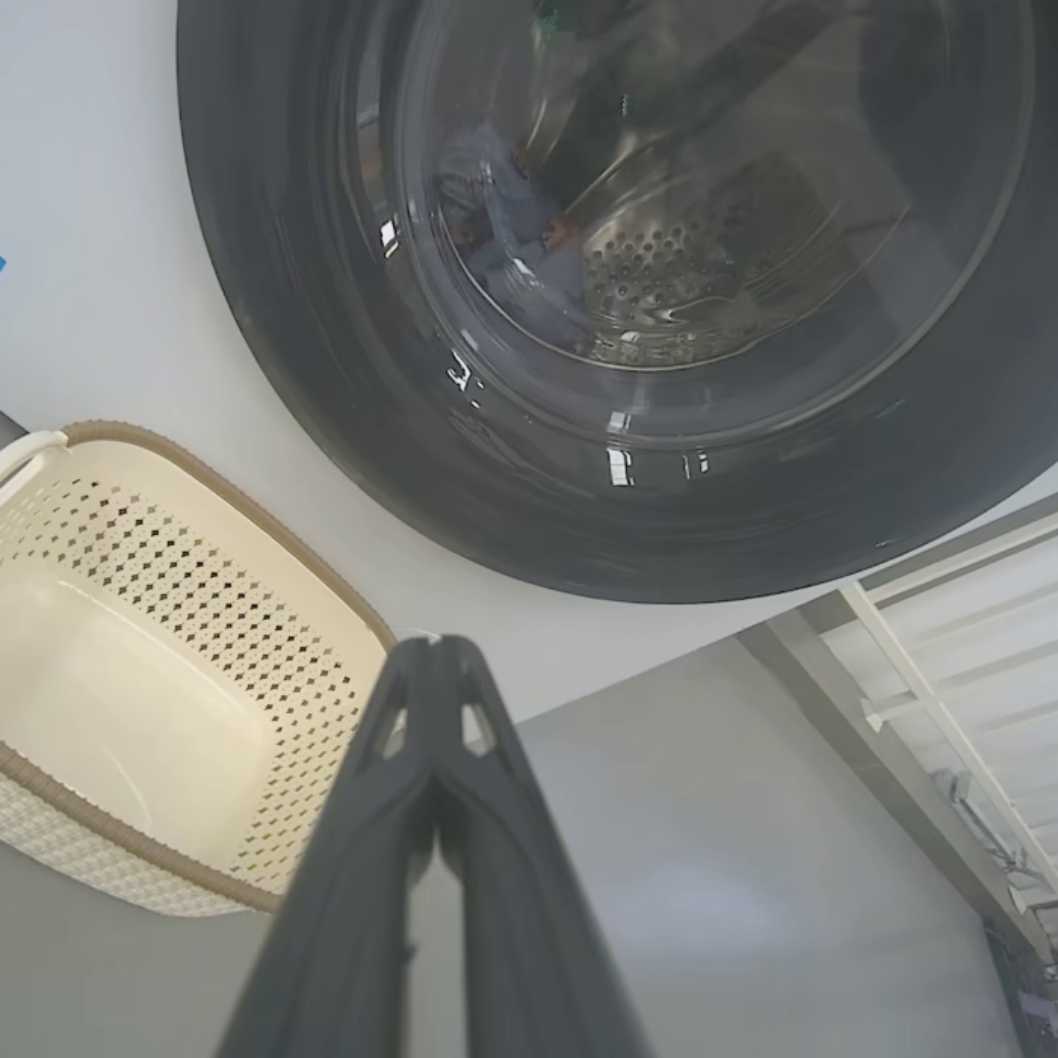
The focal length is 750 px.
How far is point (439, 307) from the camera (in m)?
0.406
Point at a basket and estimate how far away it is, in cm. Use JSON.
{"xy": [129, 670], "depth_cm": 52.5}
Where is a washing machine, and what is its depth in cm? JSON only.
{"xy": [640, 300], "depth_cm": 42.0}
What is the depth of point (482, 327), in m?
0.424
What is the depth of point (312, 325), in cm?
38.8
